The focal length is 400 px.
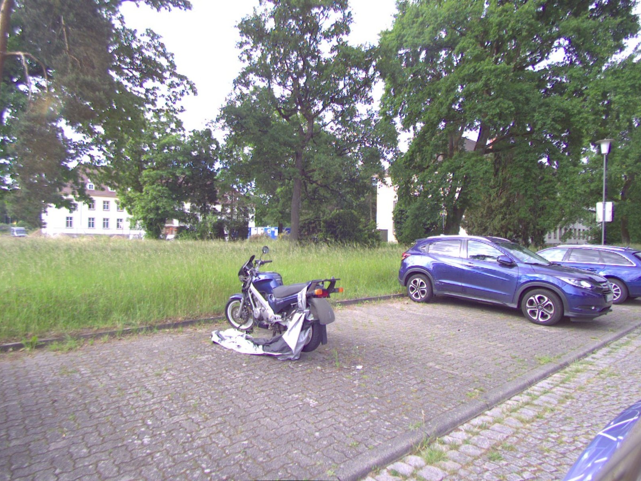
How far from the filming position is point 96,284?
646 cm

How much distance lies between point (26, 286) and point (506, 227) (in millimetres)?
46019

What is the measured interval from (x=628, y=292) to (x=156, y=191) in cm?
4357

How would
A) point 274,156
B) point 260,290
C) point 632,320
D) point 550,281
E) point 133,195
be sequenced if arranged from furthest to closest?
point 133,195 → point 274,156 → point 632,320 → point 550,281 → point 260,290

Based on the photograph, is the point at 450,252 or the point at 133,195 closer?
the point at 450,252

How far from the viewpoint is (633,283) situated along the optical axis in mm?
10584

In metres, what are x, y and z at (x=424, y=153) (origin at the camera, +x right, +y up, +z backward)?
(8.47, 6.86, -33.13)

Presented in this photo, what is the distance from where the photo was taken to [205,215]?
4610 cm

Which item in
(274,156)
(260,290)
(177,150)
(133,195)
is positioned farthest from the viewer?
(177,150)

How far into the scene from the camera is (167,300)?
21.6 ft

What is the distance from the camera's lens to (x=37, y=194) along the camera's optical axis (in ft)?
55.8

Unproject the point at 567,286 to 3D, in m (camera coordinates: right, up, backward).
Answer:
(4.39, -0.79, -7.46)

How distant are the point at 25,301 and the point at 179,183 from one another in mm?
49771

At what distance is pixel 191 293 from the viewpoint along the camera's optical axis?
23.8 ft

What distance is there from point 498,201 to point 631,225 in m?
19.2

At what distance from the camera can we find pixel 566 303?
753cm

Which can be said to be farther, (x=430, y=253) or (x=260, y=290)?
(x=430, y=253)

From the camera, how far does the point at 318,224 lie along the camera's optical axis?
36.2m

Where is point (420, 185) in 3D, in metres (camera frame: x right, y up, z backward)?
(9.09, 4.79, -36.97)

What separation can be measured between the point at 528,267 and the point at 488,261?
0.72 metres

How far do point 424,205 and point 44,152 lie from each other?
24099 mm

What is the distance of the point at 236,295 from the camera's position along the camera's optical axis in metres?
6.11

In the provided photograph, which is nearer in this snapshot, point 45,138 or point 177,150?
point 45,138
